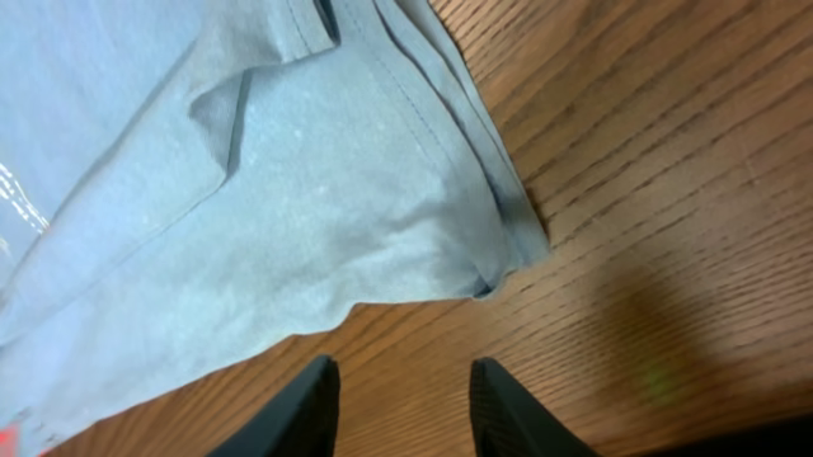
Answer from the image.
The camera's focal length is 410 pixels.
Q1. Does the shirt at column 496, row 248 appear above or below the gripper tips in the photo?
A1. Above.

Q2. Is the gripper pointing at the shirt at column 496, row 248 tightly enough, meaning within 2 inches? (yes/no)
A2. Yes.

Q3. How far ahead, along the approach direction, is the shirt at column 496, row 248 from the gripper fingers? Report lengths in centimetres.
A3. 7.6 centimetres.

